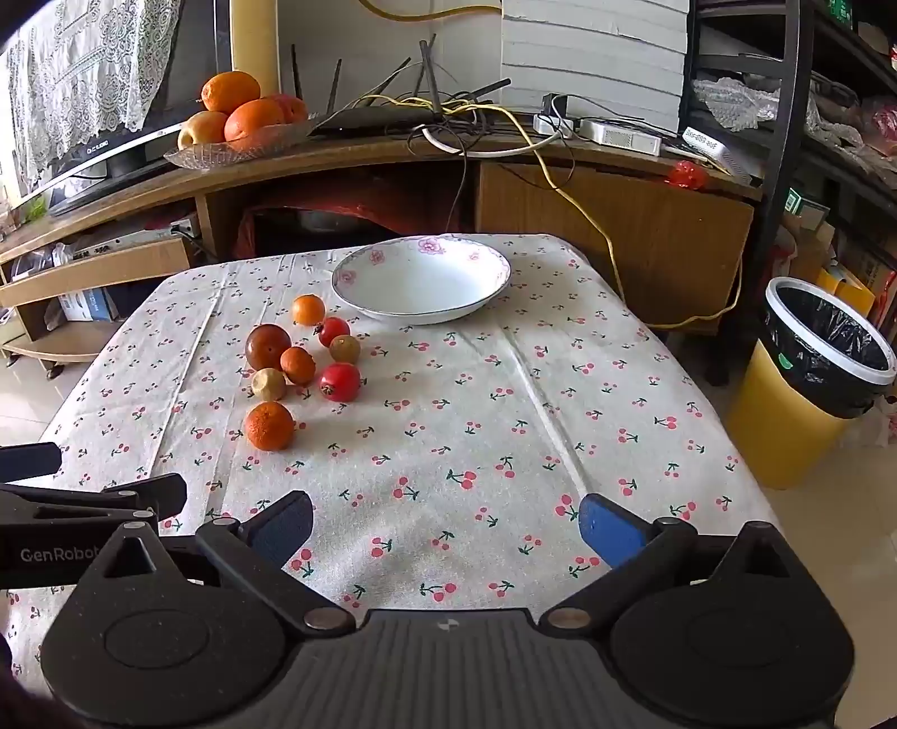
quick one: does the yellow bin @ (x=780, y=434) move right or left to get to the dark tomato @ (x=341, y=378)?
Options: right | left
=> left
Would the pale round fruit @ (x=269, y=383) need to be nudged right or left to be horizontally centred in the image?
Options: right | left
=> right
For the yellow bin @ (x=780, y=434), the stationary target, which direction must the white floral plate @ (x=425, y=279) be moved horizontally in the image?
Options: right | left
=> right
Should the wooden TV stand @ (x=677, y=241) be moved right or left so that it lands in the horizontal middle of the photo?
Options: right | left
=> left
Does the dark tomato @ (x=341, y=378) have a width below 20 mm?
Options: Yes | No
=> No
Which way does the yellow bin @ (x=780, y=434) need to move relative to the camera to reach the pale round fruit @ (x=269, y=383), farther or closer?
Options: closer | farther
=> closer
